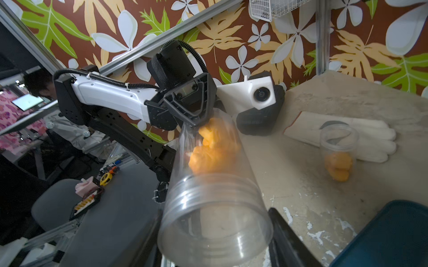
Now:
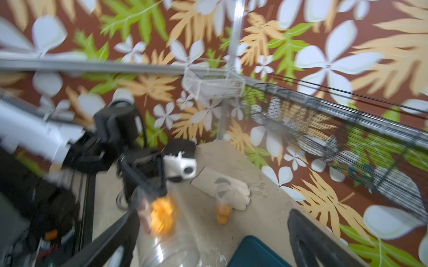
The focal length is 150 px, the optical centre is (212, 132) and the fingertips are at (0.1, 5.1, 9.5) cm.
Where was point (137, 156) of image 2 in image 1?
[180, 87]
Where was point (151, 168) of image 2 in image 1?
[196, 99]
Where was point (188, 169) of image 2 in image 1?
[260, 93]
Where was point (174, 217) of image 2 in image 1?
[224, 152]
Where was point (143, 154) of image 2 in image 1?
[187, 83]
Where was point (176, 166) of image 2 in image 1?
[241, 94]
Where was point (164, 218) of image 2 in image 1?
[205, 152]
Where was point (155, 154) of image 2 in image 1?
[198, 78]
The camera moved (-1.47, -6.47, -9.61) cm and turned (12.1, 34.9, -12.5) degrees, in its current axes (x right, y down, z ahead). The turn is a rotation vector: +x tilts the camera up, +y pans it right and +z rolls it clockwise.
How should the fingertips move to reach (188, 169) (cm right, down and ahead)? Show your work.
In image 1: (260, 93)
Lens distortion: small, but non-square pixels can throw off triangulation
Depth ≈ 32.3 cm
Right of the camera ≈ -5.3 cm
Down from the camera ≈ 7.3 cm
Offset = (right, down, depth) - fingertips = (-5.3, 7.3, 32.3) - (0.1, 5.1, 9.5) = (-5.4, 2.2, 22.8) cm
Is that point where the fingertips would close? no
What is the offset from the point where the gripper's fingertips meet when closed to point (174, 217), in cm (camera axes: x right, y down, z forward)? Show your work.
In image 1: (224, 152)
Lens distortion: small
Corrected for the turn = (224, 152) rotated by (-12.1, -34.9, 12.5) degrees = (112, 184)
Shift in x = 112 - 174 = -62 px
Pixels from centre = 112 - 212 = -100 px
Depth = (focal length · move right - pixels from centre · move ahead) / shift = (150 · (-1.47) - (-100) · (-9.61)) / (-62) = (-220.5 - 961) / (-62) = -1181.5 / (-62) = 19.1 cm
Right of the camera ≈ -4.9 cm
Down from the camera ≈ 10.1 cm
Offset = (right, down, depth) - fingertips = (-4.9, 10.1, 19.1) - (0.1, 5.1, 9.5) = (-5.0, 5.0, 9.6) cm
Is that point where the fingertips would close? no
